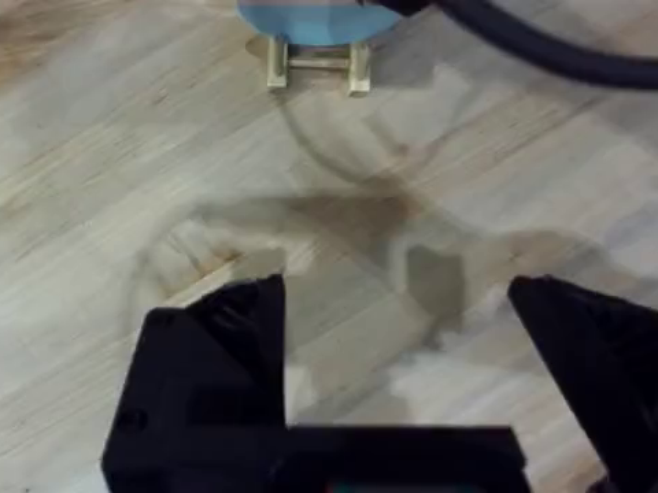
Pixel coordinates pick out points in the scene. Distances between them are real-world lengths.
- Euclidean distance the spot at (428, 248) to the spot at (48, 92): 34.2 cm
- Euclidean distance the spot at (580, 110) to the spot at (406, 212): 17.2 cm
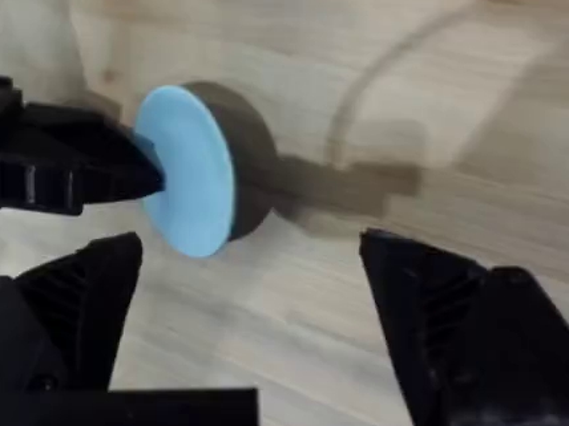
- Euclidean distance the spot at (379, 169) to the spot at (221, 16): 13.8 cm
- Euclidean distance the spot at (118, 128) to the spot at (477, 333): 29.4 cm
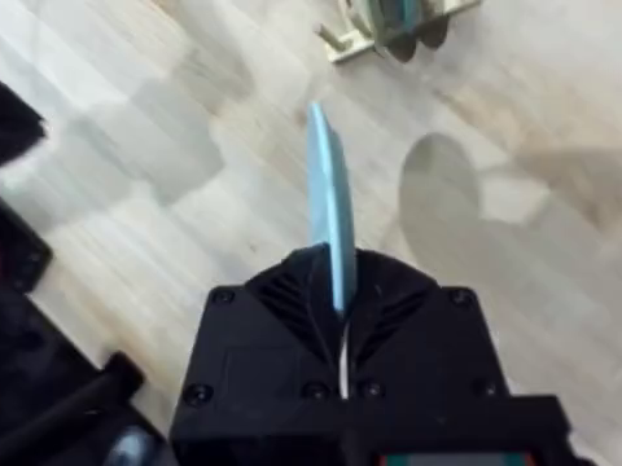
- Euclidean distance the spot at (442, 240) to the spot at (122, 73): 35.3 cm
- Euclidean distance the spot at (163, 159) to the spot at (165, 61): 9.5 cm
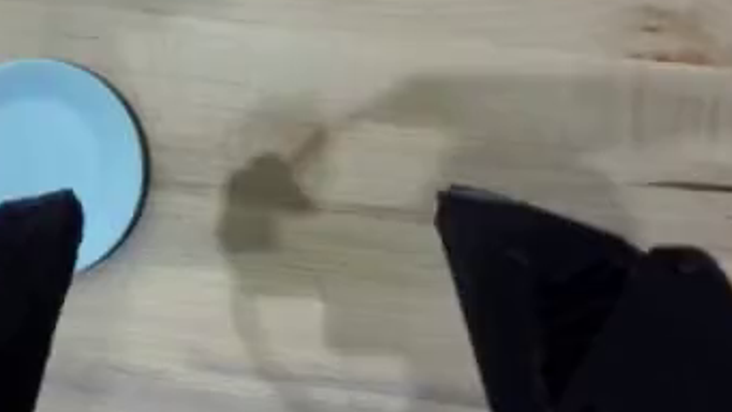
- Euclidean distance the spot at (220, 337) to the spot at (338, 3): 18.1 cm
- Euclidean distance the spot at (305, 372) to the spot at (116, 383): 9.9 cm
